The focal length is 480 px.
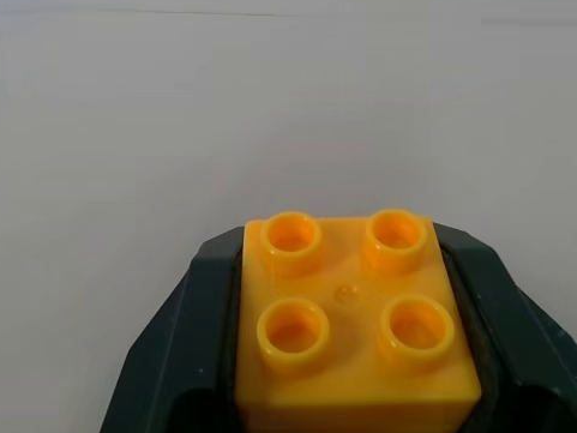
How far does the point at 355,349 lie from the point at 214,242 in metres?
0.03

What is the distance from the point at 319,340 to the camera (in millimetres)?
63

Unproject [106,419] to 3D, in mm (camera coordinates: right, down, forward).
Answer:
(-21, 24, 54)

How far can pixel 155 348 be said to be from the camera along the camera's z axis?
6.2cm

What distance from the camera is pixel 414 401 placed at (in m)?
0.06

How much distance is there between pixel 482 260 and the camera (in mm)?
74

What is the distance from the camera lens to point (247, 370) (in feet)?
0.21

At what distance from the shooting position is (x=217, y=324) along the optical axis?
63mm

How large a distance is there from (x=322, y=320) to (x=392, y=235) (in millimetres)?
22

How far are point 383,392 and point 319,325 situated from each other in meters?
0.01

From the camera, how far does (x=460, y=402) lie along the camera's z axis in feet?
0.20

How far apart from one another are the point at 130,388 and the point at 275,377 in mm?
18

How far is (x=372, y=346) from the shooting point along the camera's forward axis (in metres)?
0.07

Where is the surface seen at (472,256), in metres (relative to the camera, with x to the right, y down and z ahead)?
(0.029, 0.006, 0.075)

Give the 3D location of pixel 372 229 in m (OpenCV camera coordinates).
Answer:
(0.013, 0.002, 0.075)

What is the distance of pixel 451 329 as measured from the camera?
63 mm

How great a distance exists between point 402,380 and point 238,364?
0.02m
